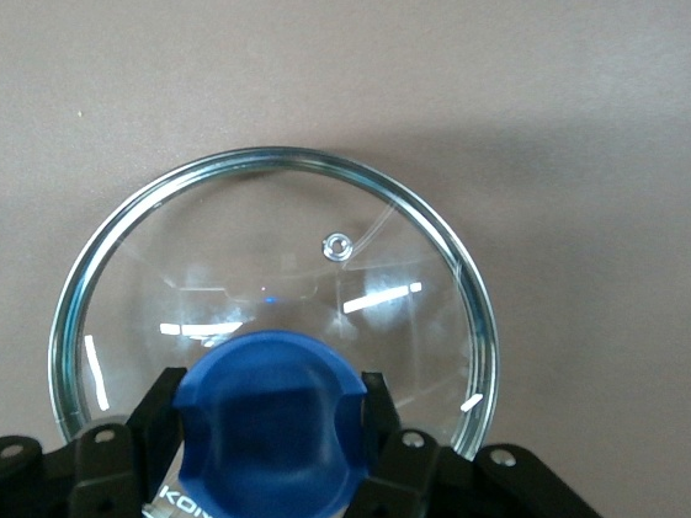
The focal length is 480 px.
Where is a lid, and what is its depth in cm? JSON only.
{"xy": [267, 238], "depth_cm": 20.7}
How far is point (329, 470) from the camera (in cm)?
13.3
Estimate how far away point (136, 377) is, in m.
0.214
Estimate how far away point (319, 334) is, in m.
0.204
